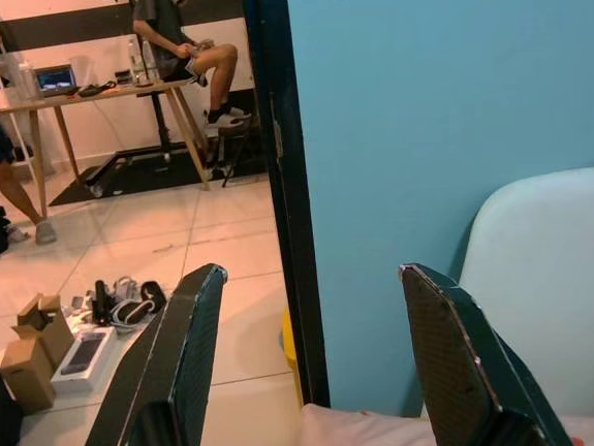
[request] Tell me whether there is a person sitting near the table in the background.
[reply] Yes, someone in dark clothes is sitting by the table.
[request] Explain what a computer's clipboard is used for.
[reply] It temporarily holds copied or cut data so that it can be pasted somewhere else.
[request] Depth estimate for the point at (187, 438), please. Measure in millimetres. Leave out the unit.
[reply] 75
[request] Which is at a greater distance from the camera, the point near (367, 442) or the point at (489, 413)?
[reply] point near (367, 442)
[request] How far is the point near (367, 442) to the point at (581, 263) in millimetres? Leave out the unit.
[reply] 289
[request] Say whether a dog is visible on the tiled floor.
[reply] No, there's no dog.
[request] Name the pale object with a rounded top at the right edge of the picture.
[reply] A white chair back
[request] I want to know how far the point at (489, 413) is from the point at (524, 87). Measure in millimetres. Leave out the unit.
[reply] 410
